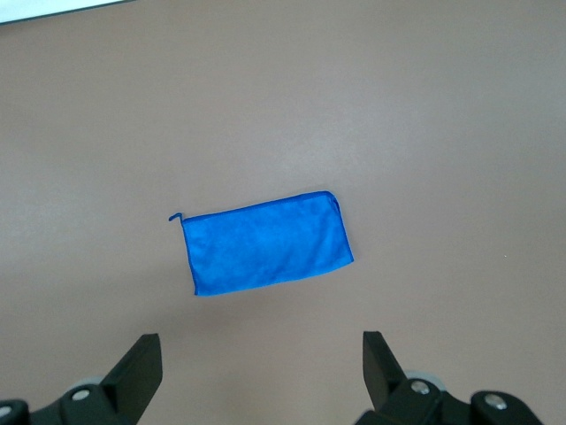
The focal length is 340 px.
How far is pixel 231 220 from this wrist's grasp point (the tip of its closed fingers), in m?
0.479

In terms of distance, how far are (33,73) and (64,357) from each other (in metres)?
0.530

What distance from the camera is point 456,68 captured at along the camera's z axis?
0.621m

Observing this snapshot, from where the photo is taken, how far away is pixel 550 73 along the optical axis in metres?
0.622

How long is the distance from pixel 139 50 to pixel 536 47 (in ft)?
2.375

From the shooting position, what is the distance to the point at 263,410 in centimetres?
65.1

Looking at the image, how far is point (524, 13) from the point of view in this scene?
2.023ft

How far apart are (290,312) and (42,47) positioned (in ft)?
2.177

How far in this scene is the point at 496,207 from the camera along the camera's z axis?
0.635 metres

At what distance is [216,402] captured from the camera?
0.649m

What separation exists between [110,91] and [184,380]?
0.554 metres

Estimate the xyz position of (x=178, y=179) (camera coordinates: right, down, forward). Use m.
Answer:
(-0.197, -0.064, 0.629)

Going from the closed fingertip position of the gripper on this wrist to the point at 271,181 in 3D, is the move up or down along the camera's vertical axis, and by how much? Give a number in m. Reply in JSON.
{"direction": "up", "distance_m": 0.120}

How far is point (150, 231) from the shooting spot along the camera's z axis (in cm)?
63.4

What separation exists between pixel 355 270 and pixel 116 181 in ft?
1.549

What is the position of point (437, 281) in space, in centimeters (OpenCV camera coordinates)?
(28.6, 12.6, 64.1)

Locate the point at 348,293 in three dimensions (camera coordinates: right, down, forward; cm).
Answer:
(11.8, 14.9, 64.2)

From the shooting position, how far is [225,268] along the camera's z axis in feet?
2.087

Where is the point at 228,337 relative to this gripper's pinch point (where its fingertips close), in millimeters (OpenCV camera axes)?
(-96, 174, 480)

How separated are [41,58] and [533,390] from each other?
111.1cm

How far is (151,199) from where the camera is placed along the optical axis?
2.069ft

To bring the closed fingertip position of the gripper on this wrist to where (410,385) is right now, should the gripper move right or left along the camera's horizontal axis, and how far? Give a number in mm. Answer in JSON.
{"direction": "right", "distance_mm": 50}
